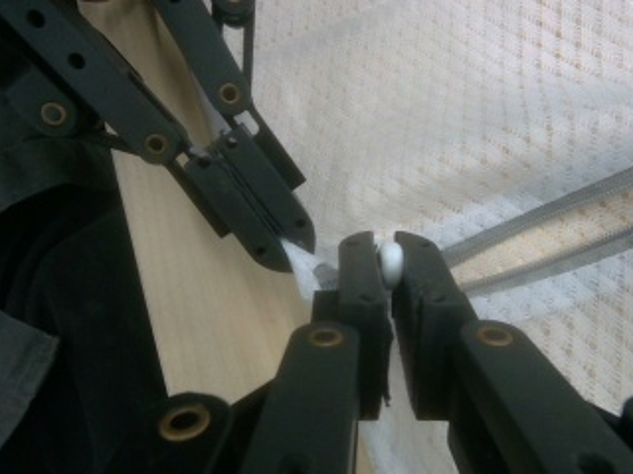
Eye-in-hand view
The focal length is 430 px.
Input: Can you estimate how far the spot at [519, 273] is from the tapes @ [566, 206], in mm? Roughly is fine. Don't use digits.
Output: Twenty-seven millimetres
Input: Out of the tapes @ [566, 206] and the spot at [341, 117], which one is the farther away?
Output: The spot at [341, 117]
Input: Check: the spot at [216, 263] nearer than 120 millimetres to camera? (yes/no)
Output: No
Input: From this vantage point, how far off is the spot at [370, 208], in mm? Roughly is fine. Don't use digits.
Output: One hundred forty-six millimetres
